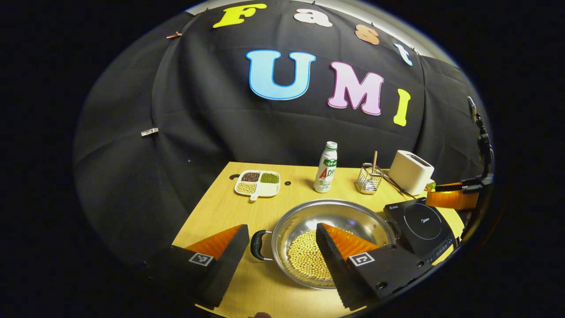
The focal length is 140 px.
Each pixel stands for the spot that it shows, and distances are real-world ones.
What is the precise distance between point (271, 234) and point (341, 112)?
0.703 metres

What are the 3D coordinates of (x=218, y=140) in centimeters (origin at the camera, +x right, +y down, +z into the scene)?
(-31.4, -11.9, 64.5)

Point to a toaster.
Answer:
(410, 171)

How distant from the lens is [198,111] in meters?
0.552

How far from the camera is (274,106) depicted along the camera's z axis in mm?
637

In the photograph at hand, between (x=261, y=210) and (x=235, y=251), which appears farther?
(x=261, y=210)

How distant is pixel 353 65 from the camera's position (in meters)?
0.527

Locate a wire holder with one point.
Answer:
(368, 179)

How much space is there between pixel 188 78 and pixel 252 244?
79.7cm

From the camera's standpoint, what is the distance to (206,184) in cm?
70.4

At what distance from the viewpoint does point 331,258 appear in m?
0.081

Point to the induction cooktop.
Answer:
[419, 225]

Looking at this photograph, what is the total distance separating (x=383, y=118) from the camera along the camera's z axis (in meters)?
0.667

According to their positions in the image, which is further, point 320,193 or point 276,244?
point 320,193

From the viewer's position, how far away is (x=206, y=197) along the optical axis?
425mm

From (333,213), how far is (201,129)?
2.249 ft

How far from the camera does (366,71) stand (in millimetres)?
535

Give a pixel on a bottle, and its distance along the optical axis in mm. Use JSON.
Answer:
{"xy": [325, 168], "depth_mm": 462}

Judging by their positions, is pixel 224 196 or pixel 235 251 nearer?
pixel 235 251

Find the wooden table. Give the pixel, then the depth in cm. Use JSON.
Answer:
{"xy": [229, 211], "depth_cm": 38.1}

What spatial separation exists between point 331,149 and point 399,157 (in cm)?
43.8

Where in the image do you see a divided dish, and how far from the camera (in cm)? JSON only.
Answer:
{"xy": [258, 183], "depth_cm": 50.7}

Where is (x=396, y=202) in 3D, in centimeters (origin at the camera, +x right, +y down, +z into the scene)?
(47.5, 19.1, 41.8)
